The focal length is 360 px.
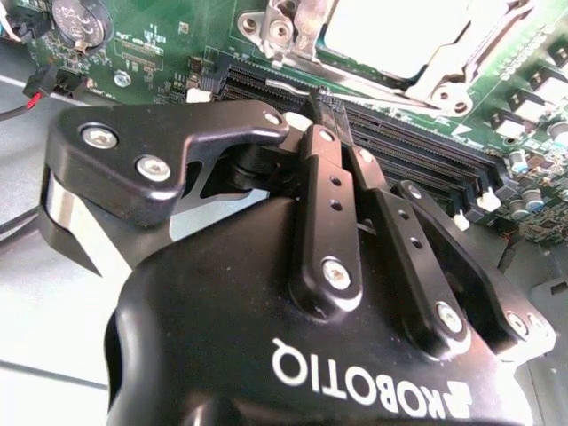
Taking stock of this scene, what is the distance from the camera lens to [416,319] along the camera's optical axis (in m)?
0.064

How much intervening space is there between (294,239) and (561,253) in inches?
8.46

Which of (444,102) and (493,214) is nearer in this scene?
(444,102)

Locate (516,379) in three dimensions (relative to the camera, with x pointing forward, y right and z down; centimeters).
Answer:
(16.1, 10.8, 7.7)

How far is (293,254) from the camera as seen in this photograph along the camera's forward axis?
0.067 meters

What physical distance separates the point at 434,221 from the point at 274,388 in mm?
75

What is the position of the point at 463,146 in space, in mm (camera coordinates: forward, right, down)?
(164, 84, -31)

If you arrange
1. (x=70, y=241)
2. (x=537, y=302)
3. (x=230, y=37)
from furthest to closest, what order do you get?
(x=537, y=302) > (x=230, y=37) > (x=70, y=241)

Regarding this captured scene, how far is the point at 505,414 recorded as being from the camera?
6.1 centimetres

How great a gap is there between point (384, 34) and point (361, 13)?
0.011 m

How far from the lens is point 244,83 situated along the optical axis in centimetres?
15.6

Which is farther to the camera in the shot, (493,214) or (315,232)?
(493,214)

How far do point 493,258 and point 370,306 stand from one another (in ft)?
0.551

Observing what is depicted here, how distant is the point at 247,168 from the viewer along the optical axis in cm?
10.5

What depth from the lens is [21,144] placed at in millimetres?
154

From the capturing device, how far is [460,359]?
0.066 metres

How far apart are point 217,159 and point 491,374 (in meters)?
0.079

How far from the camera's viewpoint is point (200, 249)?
0.202ft

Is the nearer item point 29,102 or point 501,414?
point 501,414

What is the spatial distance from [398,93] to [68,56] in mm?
149

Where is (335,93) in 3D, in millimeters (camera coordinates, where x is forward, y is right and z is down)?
(153, 22, -51)

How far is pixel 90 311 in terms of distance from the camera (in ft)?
0.407

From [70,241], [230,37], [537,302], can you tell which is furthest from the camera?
[537,302]
